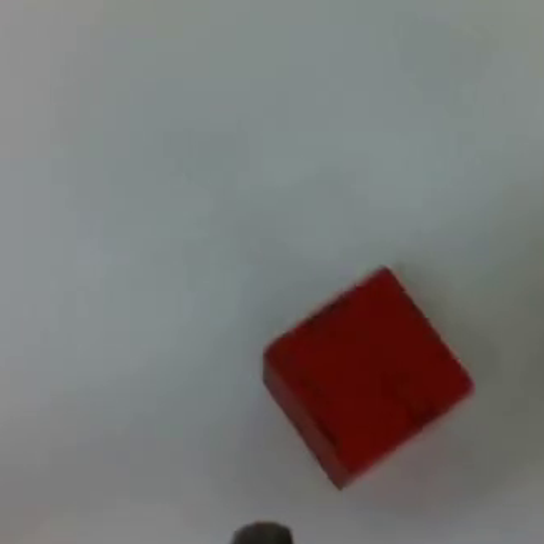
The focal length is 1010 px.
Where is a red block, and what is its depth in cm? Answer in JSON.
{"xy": [368, 375], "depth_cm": 30.3}
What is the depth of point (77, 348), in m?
0.354
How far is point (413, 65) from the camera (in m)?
0.396
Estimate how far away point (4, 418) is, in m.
0.346
